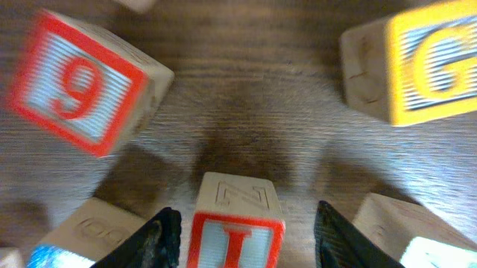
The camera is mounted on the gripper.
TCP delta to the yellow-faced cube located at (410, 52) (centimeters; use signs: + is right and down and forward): 4.7, -6.4, -0.3
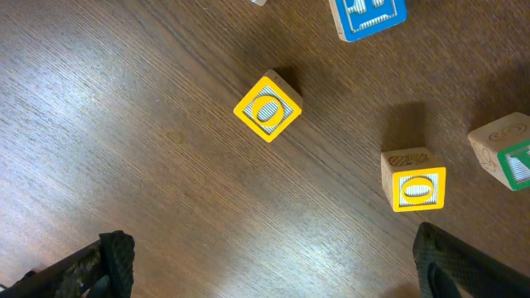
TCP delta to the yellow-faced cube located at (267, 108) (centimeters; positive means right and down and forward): 0.2, -2.4, 8.3
